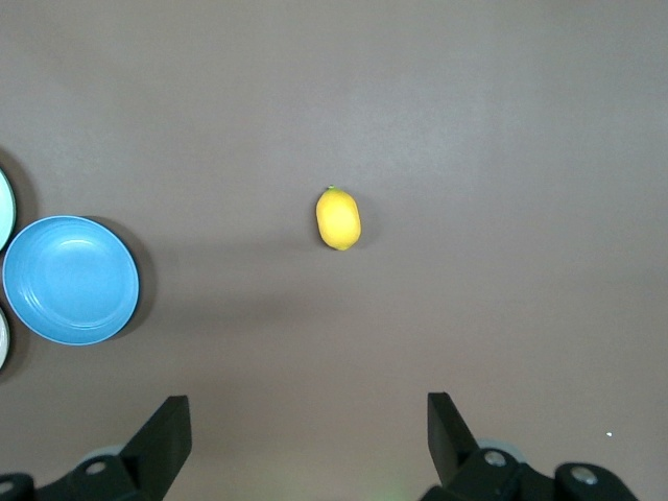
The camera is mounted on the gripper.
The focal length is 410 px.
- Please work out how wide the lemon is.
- Close to 5.9 centimetres.
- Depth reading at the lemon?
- Depth: 55.5 centimetres.
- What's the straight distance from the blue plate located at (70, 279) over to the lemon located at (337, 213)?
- Around 42.4 centimetres, point to point.
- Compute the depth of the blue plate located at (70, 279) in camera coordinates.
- Approximately 61.3 centimetres.
